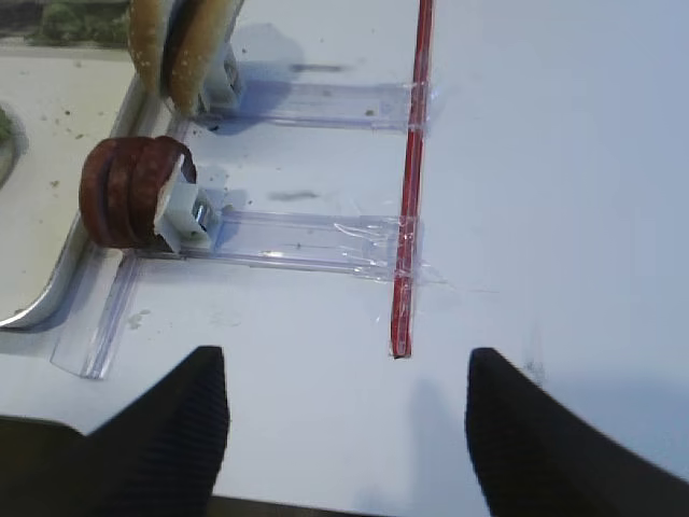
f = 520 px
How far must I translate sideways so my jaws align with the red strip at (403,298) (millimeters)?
right: 33
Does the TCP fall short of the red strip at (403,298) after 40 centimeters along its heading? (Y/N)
N
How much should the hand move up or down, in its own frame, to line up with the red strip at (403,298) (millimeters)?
down: 66
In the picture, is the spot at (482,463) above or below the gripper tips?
below
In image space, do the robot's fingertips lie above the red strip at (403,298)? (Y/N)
N
